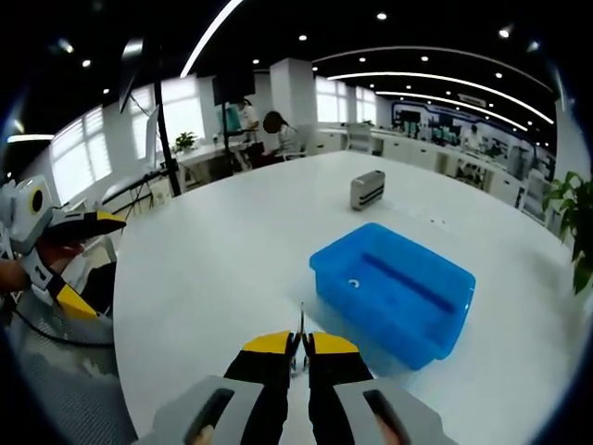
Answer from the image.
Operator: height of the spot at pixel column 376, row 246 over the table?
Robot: 2.5 centimetres
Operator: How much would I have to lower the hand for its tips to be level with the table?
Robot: 6.3 centimetres
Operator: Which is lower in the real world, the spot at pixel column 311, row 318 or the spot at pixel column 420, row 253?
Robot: the spot at pixel column 311, row 318
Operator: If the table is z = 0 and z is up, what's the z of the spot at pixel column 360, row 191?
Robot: 4.6 centimetres
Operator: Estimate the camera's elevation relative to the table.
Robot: 18.4 centimetres
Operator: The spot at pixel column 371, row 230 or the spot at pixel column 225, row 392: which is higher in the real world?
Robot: the spot at pixel column 225, row 392
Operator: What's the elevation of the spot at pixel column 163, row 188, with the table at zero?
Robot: 6.0 centimetres
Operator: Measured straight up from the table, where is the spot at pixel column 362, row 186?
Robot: 5.6 centimetres
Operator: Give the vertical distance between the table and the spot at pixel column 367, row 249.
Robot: 1.8 centimetres
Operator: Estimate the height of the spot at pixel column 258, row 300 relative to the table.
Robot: 0.0 centimetres
